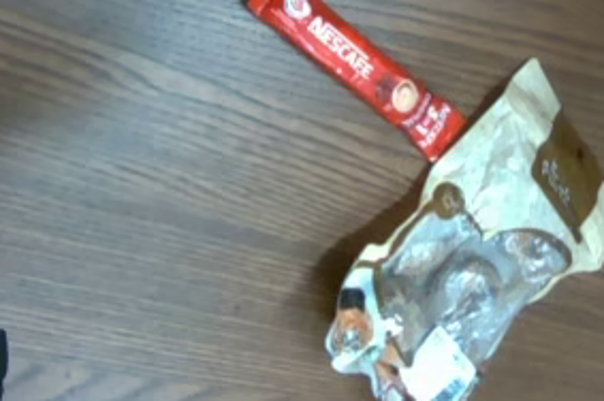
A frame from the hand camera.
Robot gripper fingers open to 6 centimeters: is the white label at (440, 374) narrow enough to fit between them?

Yes

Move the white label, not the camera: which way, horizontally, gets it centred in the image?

Left

